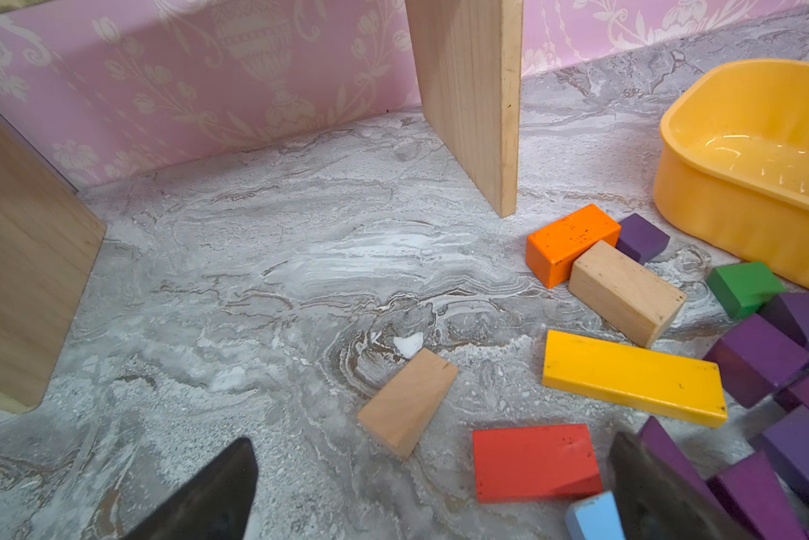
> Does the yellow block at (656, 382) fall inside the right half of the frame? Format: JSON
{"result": "yes"}
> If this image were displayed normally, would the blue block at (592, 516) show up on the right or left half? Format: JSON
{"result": "right"}
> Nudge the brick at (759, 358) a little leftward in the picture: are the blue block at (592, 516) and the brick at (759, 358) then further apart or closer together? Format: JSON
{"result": "closer together"}
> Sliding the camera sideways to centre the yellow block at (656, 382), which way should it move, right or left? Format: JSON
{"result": "right"}
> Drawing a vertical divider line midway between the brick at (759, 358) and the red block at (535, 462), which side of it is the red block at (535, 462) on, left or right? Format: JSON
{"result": "left"}
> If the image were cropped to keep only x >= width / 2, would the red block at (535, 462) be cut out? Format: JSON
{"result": "no"}
